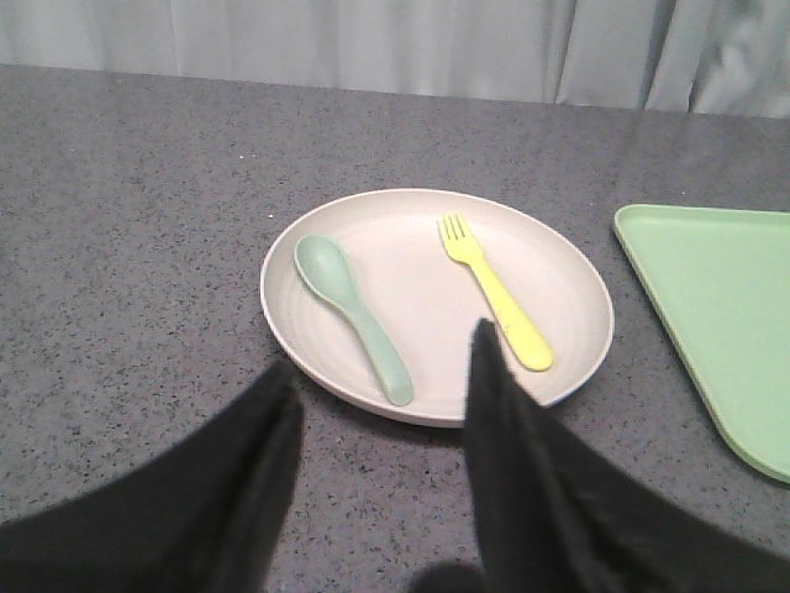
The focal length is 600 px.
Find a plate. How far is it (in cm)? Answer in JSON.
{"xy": [424, 297], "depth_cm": 42.0}
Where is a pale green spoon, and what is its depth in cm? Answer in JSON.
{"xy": [322, 264], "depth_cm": 41.1}
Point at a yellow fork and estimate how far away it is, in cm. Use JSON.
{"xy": [531, 349], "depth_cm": 37.5}
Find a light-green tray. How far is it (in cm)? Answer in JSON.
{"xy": [711, 266], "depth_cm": 47.1}
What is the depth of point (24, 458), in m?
0.299
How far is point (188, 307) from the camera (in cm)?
39.6
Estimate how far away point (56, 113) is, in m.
0.599
